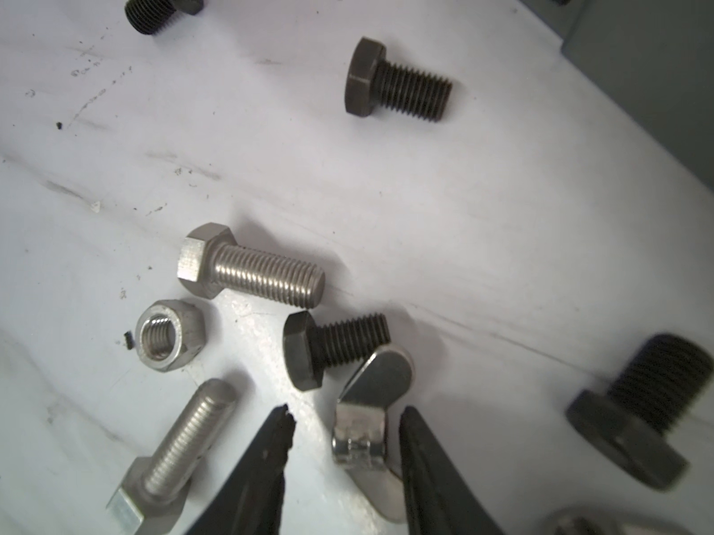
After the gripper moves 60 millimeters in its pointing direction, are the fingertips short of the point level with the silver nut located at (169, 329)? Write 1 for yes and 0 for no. 0
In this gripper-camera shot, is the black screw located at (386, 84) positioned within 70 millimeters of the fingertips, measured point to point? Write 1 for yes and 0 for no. 0
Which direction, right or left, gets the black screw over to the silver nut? left
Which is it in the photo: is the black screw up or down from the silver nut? up
